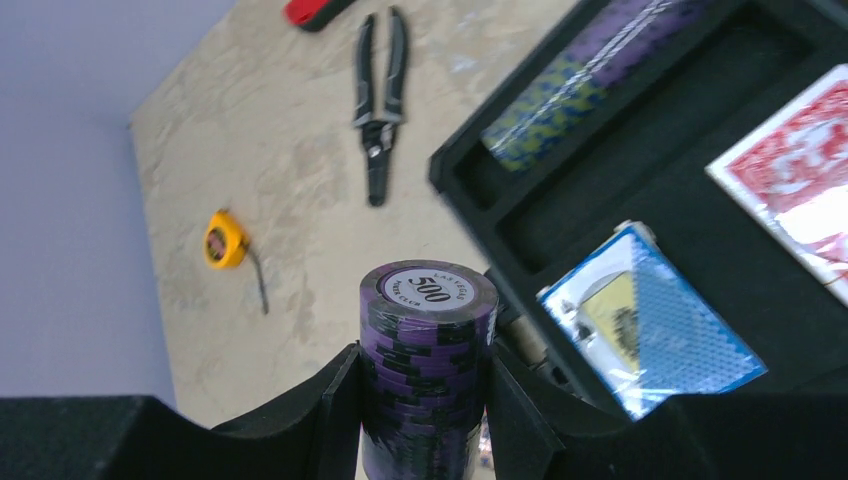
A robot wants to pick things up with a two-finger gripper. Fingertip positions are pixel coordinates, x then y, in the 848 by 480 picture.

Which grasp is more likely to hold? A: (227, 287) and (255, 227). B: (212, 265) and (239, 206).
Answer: B

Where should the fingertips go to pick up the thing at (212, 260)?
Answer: [[229, 275], [230, 202]]

